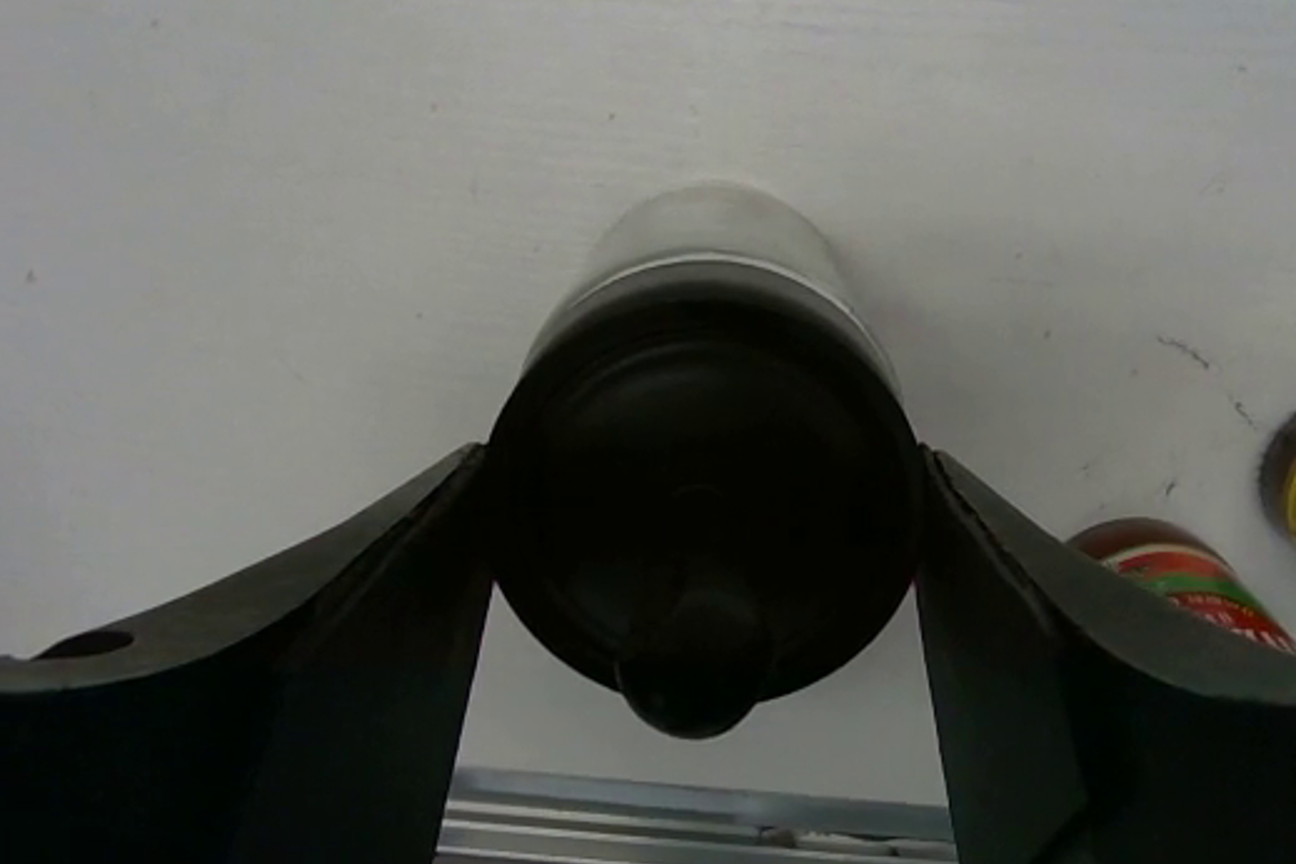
need width of the black lid
A rough figure will do.
Answer:
2 in.
How far away from the viewer does the black lid sit? A rough figure will do.
Answer:
5 in.
